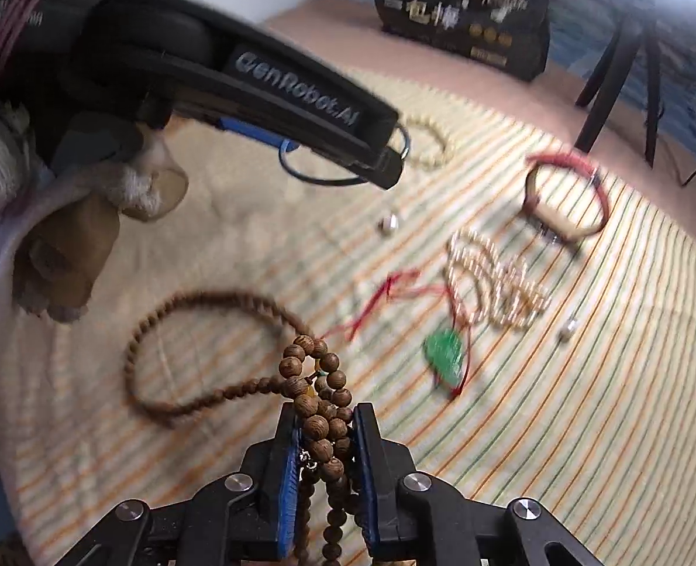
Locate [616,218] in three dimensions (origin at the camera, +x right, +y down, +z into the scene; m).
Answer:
(0.203, -0.054, 0.214)

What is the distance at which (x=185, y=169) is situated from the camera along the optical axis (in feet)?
0.834

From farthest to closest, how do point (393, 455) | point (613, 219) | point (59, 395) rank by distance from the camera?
point (613, 219), point (59, 395), point (393, 455)

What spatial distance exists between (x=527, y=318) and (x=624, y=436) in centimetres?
8.5

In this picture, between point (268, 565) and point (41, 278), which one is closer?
point (41, 278)

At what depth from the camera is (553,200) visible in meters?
0.223

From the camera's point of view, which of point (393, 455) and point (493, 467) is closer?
point (393, 455)

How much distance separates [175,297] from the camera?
0.608 ft

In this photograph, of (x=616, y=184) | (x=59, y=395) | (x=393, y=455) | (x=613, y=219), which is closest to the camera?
(x=393, y=455)

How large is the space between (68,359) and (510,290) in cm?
26.1

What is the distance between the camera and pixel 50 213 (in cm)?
8.4

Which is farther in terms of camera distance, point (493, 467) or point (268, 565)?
point (493, 467)

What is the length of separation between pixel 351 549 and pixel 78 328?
0.201 m

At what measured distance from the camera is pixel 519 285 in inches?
7.15

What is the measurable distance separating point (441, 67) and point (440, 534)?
17.20 inches

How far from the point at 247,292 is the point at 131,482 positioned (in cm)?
11.6

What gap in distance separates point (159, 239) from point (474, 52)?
1.353 ft

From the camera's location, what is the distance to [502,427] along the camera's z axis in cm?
14.1

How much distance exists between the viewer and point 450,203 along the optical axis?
0.716ft

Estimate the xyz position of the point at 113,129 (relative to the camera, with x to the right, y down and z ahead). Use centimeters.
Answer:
(-7.0, -4.9, 8.6)

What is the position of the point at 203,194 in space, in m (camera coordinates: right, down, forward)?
(-0.101, -0.064, 0.235)

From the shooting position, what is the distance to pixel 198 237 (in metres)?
0.212

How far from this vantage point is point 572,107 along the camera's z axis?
32.5 centimetres
